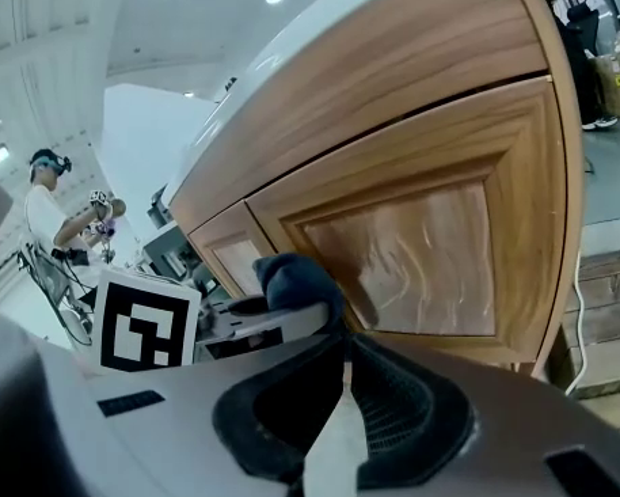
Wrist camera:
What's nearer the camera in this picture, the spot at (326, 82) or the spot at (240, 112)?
the spot at (326, 82)

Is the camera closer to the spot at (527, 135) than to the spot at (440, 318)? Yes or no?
yes

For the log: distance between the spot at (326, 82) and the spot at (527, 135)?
about 125 millimetres

